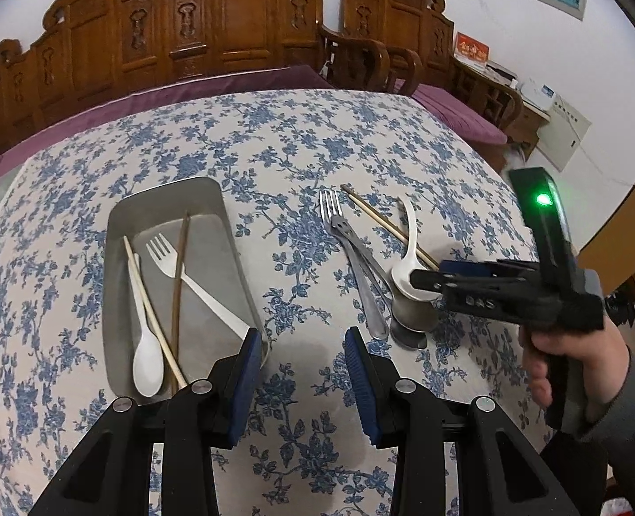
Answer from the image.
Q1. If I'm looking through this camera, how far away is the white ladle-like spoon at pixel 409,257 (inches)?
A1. 11.3 inches

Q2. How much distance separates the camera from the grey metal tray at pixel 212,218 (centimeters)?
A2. 29.3 centimeters

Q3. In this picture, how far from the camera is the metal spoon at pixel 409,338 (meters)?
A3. 0.243 meters

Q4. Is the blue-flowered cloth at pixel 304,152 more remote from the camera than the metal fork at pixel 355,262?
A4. yes

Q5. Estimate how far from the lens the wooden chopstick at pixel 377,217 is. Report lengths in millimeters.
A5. 328 millimeters

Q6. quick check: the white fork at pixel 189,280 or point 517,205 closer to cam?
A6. the white fork at pixel 189,280

